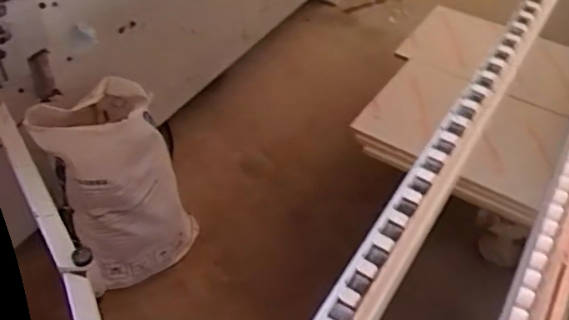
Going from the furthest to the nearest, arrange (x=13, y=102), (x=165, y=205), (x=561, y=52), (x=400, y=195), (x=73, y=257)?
(x=561, y=52)
(x=165, y=205)
(x=13, y=102)
(x=73, y=257)
(x=400, y=195)

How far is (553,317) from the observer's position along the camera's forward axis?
0.851 m

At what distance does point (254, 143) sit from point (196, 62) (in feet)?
1.181

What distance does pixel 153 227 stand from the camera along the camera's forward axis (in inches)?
64.00

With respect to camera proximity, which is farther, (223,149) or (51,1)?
(223,149)

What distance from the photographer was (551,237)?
0.892 metres

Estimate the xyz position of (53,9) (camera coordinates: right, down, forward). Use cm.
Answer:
(-56.7, -36.9, 143.7)

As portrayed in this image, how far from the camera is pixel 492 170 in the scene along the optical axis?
207.8 cm

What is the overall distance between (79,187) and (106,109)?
250 mm

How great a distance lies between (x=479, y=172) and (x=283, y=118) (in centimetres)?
73.8

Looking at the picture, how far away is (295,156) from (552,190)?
1188 millimetres

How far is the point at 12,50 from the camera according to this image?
4.350 ft

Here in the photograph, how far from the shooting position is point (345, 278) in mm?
745

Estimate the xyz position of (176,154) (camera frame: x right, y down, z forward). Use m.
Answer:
(-0.397, -0.020, 2.156)

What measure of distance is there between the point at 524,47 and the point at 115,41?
107.2 centimetres

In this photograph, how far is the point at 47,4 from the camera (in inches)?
55.89

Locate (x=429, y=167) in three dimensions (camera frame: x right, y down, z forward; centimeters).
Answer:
(22.0, 1.2, 88.7)

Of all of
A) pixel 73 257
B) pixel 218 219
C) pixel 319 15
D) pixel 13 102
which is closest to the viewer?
pixel 73 257

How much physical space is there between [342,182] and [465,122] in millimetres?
1013

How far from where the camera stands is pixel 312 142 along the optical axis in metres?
2.081

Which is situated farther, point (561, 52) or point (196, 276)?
point (561, 52)

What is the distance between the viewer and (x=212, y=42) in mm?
2011

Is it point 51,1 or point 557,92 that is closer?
point 51,1
